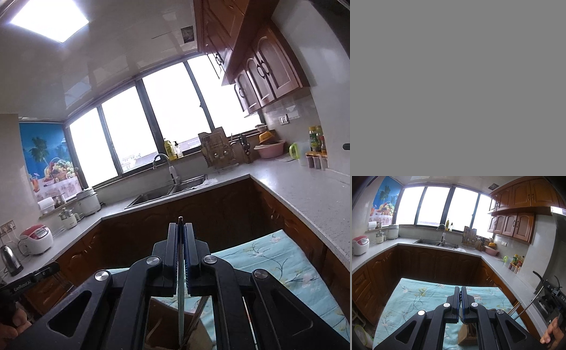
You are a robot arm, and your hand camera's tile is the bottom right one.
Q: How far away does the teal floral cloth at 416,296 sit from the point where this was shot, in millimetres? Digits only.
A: 386
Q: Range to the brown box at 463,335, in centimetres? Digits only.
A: 19.9
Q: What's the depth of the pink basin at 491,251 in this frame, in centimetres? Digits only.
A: 159.3
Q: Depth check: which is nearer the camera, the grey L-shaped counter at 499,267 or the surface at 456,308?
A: surface at 456,308
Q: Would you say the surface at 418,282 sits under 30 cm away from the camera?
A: No
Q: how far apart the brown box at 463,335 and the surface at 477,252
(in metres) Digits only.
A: 1.442
